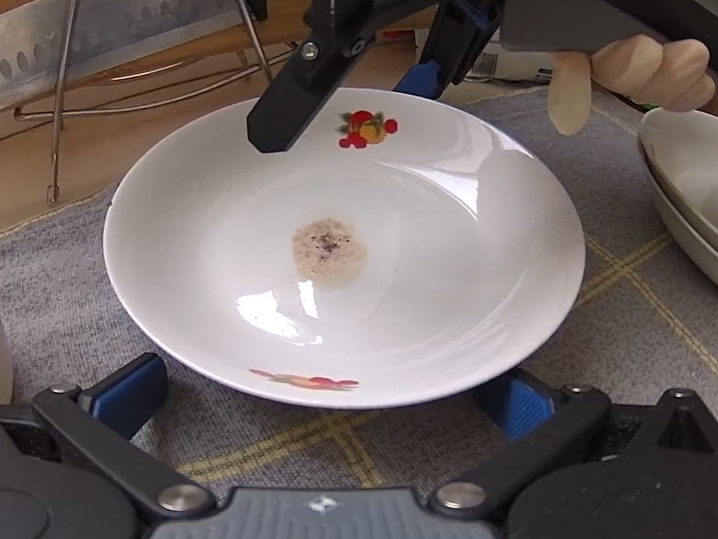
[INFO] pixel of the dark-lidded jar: not in the image
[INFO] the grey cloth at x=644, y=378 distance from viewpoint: 0.144 metres
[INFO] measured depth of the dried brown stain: 0.190 metres
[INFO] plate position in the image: x=391, y=225
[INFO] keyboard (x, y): not found
